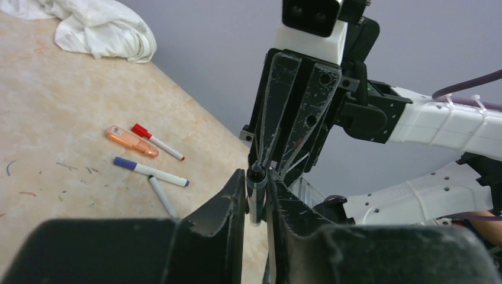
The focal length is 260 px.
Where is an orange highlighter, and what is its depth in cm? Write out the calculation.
Location: (122, 137)
Endpoints: (107, 129), (157, 155)
Apparent size = sqrt((157 - 107)^2 + (155 - 129)^2) = 56 px
Physical size: about 8.6 cm
Depth = focal length * physical size / apparent size = 260 * 8.6 / 56 = 39.9 cm
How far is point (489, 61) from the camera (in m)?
0.560
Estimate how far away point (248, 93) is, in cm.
70.6
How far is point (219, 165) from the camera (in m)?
0.548
